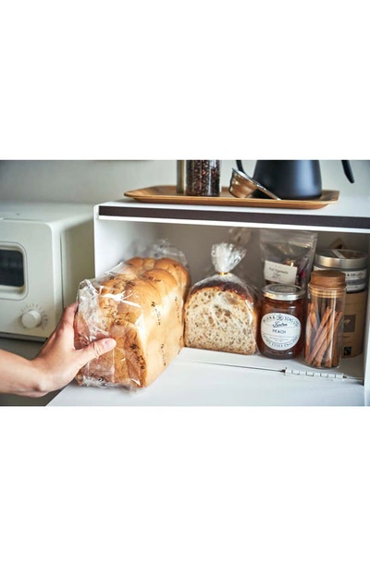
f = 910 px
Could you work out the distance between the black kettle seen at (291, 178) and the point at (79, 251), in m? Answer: 0.38m
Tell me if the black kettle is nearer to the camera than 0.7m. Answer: no
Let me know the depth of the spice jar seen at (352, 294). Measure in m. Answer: 1.46m
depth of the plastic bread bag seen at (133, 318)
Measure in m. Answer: 1.34m
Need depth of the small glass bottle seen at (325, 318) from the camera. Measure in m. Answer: 1.40m
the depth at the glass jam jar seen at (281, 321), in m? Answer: 1.43m
